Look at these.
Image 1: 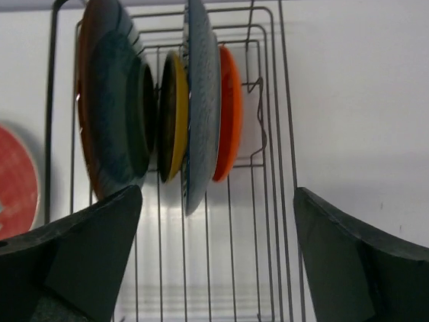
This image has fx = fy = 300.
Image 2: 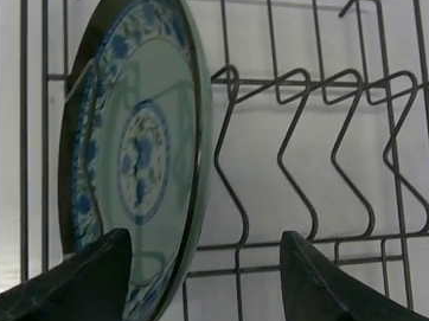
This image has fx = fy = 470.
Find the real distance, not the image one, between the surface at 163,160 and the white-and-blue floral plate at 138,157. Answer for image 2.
Approx. 0.9 in.
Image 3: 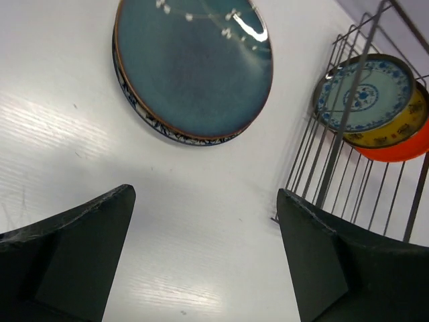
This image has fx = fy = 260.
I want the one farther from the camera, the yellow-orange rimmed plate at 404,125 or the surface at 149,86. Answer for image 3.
The yellow-orange rimmed plate at 404,125.
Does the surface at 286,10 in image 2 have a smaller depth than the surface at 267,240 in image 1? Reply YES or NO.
YES.
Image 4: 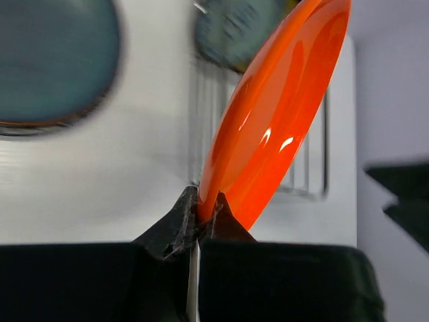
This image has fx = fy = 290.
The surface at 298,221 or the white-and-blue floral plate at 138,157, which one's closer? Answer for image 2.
The white-and-blue floral plate at 138,157.
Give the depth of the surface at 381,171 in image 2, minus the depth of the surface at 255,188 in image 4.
3.9 in.
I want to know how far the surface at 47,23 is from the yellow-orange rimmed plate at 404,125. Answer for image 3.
Approx. 20.6 in.
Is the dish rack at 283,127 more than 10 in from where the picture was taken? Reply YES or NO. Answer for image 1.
YES.
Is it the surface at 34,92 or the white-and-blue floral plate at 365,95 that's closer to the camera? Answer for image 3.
The surface at 34,92.
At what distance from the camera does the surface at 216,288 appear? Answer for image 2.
Approx. 10.4 in.
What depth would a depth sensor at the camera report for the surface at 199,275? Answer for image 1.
Approx. 15.3 in.
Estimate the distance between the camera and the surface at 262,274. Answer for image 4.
Approx. 1.2 in.
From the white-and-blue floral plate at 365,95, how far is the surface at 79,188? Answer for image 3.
Approx. 18.1 in.
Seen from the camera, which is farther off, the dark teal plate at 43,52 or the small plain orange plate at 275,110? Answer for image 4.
The dark teal plate.
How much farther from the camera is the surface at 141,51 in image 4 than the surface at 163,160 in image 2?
9.0 in.
